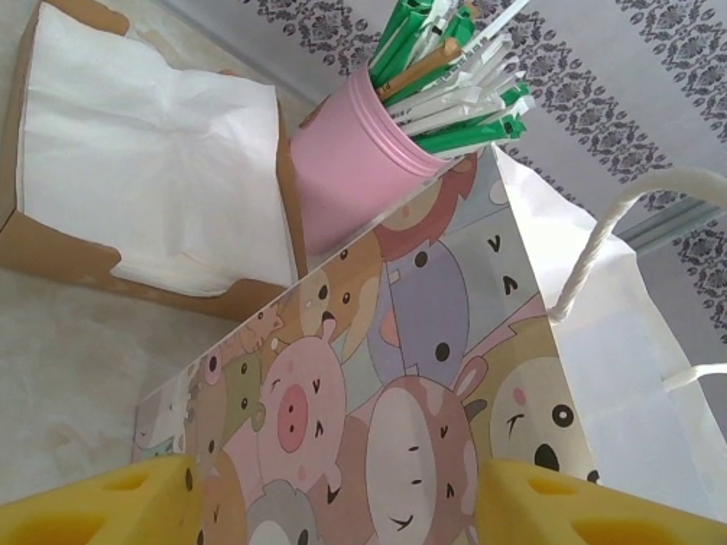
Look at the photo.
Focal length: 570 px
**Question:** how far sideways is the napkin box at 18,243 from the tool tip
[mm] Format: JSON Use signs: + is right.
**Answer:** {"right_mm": -179}

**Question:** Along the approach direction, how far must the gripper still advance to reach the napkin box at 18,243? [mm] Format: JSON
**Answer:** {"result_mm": 220}

